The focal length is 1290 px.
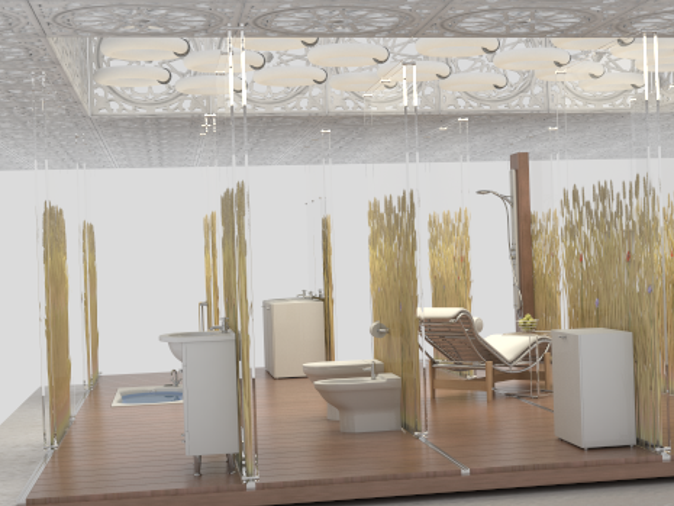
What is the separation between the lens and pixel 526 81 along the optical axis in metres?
14.1

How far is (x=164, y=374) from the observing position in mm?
14762

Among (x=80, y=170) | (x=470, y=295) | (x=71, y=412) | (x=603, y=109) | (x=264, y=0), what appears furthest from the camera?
(x=80, y=170)

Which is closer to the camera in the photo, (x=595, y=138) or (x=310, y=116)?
(x=595, y=138)

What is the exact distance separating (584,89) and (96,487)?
4.19m

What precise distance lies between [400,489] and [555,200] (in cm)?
715

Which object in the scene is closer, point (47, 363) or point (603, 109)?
point (603, 109)

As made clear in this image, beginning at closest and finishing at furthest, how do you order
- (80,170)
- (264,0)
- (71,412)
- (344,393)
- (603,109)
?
(264,0) < (603,109) < (344,393) < (71,412) < (80,170)

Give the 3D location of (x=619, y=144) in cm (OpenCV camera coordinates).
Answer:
(182, -70, 818)

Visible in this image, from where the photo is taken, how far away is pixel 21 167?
20.0 metres

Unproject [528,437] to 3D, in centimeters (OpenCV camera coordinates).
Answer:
(130, 125, 867)

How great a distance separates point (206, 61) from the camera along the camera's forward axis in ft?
37.2

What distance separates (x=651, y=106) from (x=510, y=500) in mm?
2548

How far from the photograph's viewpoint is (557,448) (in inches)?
319

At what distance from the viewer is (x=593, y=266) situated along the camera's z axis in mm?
8768

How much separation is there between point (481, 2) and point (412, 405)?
282 centimetres

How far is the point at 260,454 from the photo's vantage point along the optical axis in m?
8.42

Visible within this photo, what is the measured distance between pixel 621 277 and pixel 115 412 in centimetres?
492

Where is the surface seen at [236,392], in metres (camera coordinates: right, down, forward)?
(-0.59, 0.82, 7.68)

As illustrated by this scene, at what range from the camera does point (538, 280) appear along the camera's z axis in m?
14.5

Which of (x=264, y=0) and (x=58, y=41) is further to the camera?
(x=58, y=41)

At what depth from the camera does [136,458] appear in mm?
8478

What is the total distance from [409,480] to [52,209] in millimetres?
3480
